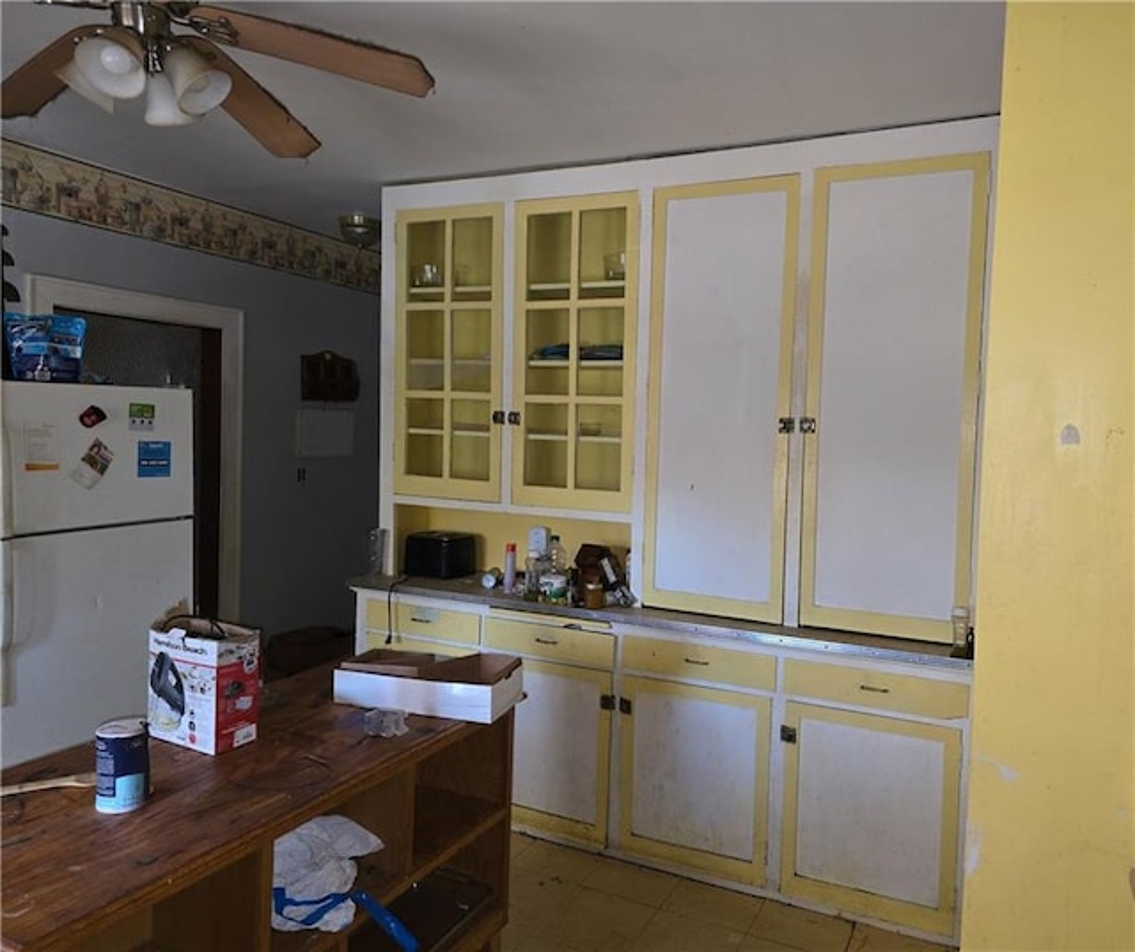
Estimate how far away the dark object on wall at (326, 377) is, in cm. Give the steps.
Opposite edges: (299, 377), (360, 377)
Actual size ≈ 31.2 cm
Apparent size = 360 - 299 = 61 px
Focal length ≈ 860 px
Depth = focal length * actual size / apparent size = 860 * 31.2 / 61 = 439.9 cm
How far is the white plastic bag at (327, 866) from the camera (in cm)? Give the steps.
Opposite edges: (328, 815), (328, 932)
Actual size ≈ 23.2 cm
Apparent size = 932 - 815 = 117 px
Depth = focal length * actual size / apparent size = 860 * 23.2 / 117 = 170.5 cm
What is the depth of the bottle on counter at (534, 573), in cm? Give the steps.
Opposite edges: (533, 553), (532, 600)
Actual size ≈ 17.6 cm
Apparent size = sqrt((533 - 532)^2 + (600 - 553)^2) = 47 px
Depth = focal length * actual size / apparent size = 860 * 17.6 / 47 = 322.0 cm
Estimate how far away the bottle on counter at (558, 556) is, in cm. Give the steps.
Opposite edges: (555, 534), (559, 573)
Actual size ≈ 15.3 cm
Apparent size = sqrt((559 - 555)^2 + (573 - 534)^2) = 39 px
Depth = focal length * actual size / apparent size = 860 * 15.3 / 39 = 337.4 cm
